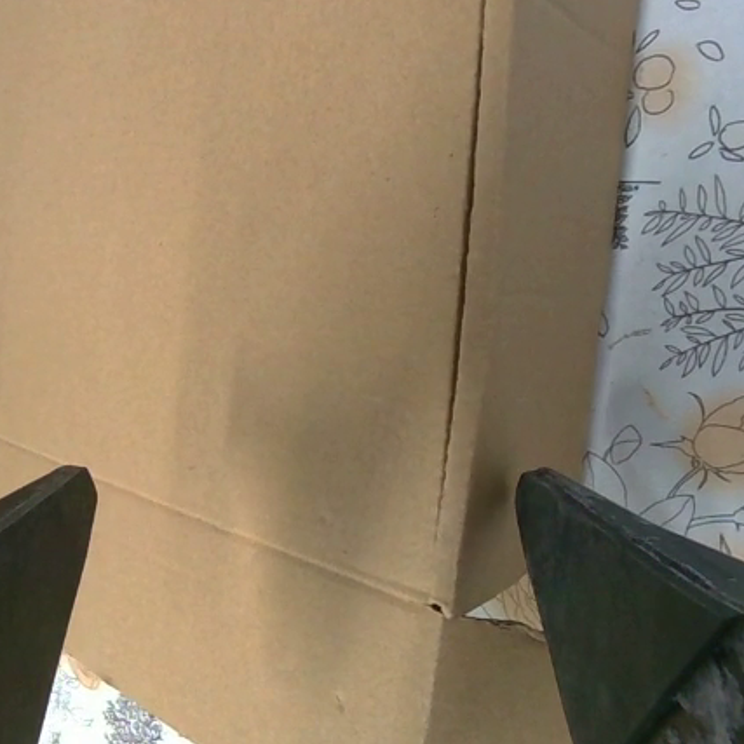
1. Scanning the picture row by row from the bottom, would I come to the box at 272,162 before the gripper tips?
no
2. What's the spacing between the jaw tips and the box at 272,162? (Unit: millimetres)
66
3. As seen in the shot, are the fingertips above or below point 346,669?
above
